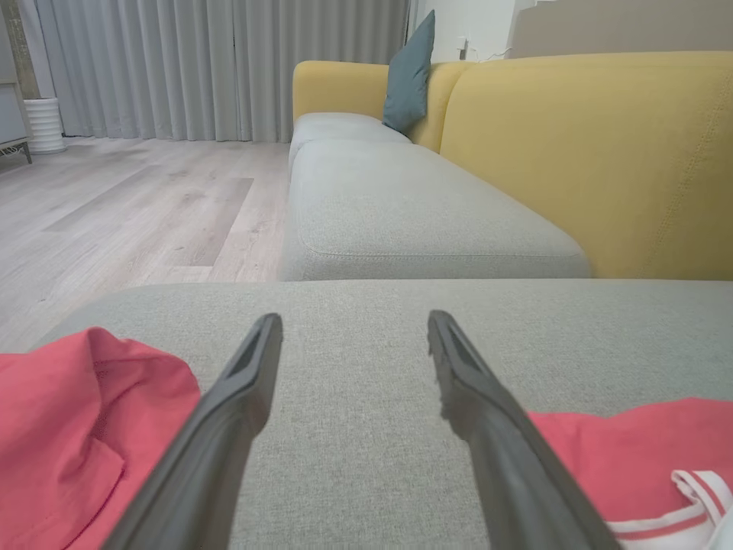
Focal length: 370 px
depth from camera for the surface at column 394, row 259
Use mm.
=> 617 mm
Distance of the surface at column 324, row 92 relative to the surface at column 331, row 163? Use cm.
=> 179.7 cm
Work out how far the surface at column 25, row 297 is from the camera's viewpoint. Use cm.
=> 99.1 cm
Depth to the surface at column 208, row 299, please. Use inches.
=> 15.4 in
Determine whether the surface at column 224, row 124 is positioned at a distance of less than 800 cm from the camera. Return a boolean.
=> True
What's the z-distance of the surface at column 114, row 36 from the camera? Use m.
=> 2.990 m
